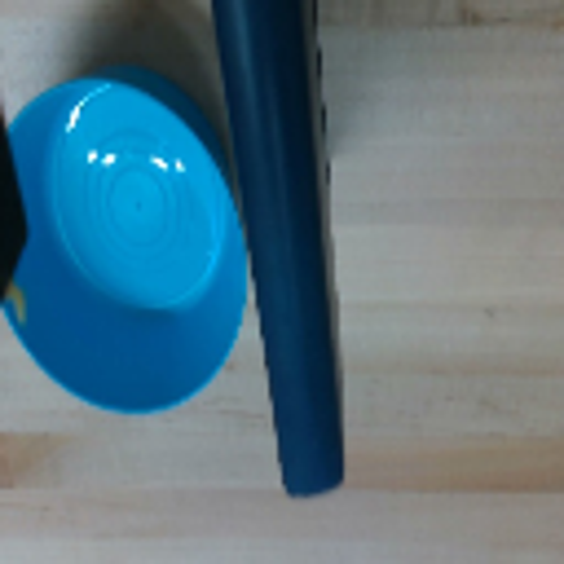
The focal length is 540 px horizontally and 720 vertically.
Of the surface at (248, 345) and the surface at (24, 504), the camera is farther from the surface at (24, 504).
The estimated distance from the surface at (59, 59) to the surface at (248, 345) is 144 mm.
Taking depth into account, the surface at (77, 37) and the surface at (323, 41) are 109 mm apart.
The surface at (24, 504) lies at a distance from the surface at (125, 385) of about 142 mm.
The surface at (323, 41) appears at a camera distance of 239 mm.
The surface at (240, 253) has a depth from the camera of 262 mm.
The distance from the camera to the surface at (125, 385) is 271 mm.
